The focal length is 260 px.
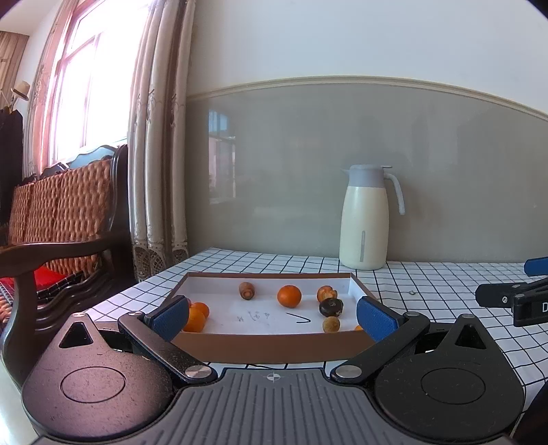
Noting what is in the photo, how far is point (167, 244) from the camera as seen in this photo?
0.83 meters

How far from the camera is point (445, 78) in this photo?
1.888 feet

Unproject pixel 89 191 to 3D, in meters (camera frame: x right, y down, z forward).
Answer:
(-0.751, -0.183, 0.834)

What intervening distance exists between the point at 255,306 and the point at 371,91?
0.69 metres

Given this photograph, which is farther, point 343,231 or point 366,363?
point 343,231

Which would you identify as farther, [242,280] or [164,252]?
[164,252]

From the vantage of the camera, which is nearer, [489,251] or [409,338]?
[409,338]

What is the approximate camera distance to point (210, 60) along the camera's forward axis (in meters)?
0.78

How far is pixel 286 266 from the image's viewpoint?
2.253 ft

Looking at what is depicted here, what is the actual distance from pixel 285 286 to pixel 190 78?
85.5cm

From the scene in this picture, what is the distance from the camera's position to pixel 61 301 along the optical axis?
1.922ft

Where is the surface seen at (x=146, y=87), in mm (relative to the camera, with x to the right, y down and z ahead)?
(-441, -515, 695)

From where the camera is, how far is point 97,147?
3.033 feet

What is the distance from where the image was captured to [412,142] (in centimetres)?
65.3

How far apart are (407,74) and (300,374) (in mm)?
887

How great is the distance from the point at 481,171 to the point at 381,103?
39.2 centimetres

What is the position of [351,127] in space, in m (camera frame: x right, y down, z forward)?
(0.233, -0.328, 0.698)

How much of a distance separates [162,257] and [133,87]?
0.64m

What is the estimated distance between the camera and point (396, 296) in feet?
1.58

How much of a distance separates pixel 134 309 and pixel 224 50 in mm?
904

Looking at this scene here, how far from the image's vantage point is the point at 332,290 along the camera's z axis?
458mm

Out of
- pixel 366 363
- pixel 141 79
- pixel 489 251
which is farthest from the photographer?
pixel 141 79

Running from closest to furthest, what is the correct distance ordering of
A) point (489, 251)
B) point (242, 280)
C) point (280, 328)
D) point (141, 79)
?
point (280, 328), point (242, 280), point (489, 251), point (141, 79)
